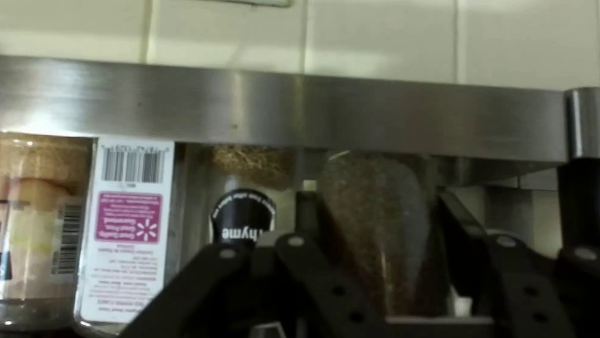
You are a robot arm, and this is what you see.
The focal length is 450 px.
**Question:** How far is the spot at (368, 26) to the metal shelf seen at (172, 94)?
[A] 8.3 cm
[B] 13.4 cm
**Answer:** [B] 13.4 cm

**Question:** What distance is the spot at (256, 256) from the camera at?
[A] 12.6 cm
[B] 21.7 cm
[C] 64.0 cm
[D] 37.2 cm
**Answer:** [A] 12.6 cm

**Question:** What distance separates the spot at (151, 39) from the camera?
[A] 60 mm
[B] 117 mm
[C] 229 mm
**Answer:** [C] 229 mm

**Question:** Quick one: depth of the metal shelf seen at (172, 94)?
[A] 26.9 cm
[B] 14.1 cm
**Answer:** [B] 14.1 cm

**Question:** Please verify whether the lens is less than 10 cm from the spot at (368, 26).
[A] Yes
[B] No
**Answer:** [B] No

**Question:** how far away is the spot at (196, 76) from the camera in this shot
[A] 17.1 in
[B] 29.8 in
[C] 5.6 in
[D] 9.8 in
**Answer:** [C] 5.6 in

